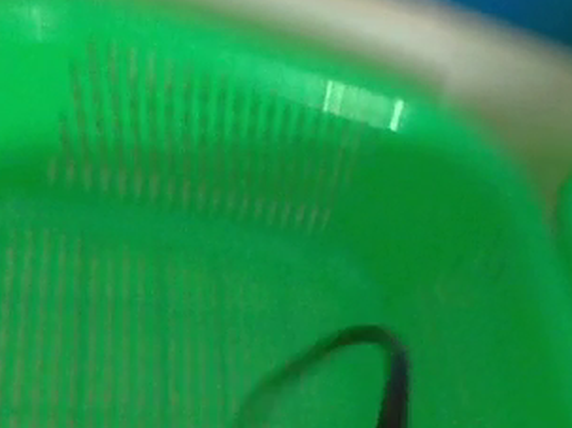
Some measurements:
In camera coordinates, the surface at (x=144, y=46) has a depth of 11.5 inches.
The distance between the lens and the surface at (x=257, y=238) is 14.4 inches.
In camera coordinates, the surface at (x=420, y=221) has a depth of 14.0 inches.
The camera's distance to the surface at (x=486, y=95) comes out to 14.6 inches.
